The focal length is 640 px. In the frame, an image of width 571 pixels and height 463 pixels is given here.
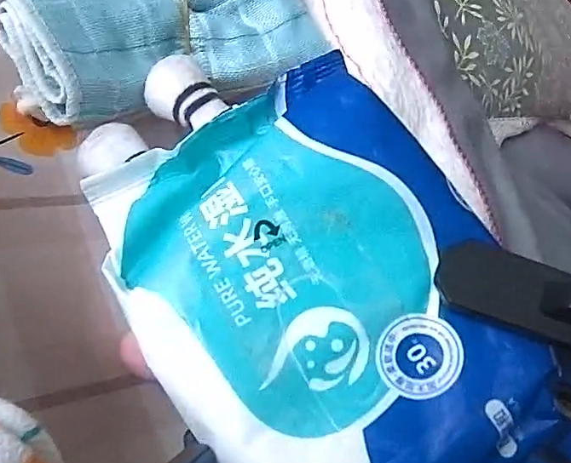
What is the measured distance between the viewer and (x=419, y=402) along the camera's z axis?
0.437 feet

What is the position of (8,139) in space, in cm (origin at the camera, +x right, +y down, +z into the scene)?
(-10.2, -3.6, 21.8)

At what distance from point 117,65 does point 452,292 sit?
0.160 metres

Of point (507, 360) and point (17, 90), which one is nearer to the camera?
point (507, 360)

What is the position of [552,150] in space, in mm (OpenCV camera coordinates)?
(216, -71, 490)

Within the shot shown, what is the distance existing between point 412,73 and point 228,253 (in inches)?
7.66

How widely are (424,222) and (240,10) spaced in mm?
175

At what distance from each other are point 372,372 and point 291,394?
1.8cm

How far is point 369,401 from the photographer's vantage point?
0.135m

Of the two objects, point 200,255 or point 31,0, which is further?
point 31,0

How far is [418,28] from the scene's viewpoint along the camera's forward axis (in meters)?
0.332

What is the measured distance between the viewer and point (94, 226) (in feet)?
0.728

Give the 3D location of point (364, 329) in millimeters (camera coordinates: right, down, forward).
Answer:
(17, 22, 139)

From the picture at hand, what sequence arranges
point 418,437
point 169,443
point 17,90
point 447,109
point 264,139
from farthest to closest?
point 447,109 → point 17,90 → point 169,443 → point 264,139 → point 418,437

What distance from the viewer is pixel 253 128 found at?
158 millimetres

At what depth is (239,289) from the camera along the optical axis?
0.475 ft

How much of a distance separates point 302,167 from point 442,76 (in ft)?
0.670

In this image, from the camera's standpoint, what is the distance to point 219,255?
147 millimetres

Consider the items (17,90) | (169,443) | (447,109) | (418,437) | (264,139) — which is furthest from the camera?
(447,109)

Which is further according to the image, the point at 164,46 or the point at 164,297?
the point at 164,46

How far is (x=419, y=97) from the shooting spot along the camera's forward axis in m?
0.304

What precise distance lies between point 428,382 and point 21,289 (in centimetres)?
12.8

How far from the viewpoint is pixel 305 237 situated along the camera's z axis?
0.146 m
